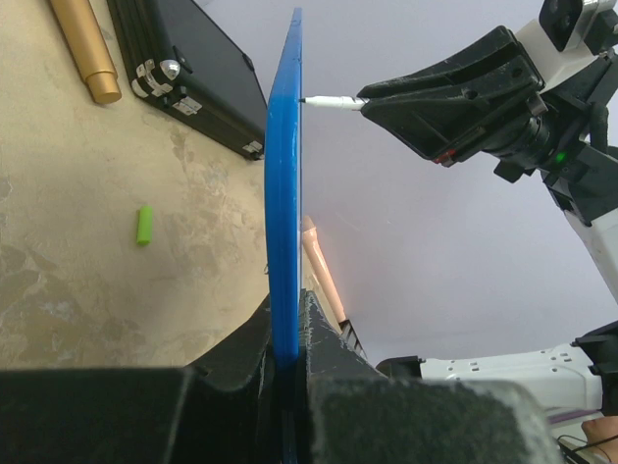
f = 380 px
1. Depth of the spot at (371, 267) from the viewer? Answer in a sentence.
The spot at (371, 267) sits about 787 millimeters away.
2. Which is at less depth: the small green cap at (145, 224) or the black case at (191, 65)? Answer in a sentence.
The small green cap is nearer the lens.
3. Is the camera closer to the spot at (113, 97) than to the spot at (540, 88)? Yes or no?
no
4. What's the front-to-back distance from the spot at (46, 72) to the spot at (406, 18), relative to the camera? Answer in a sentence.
The spot at (406, 18) is 377 millimeters farther back.
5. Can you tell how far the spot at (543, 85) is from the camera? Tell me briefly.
Looks like 278 millimeters.
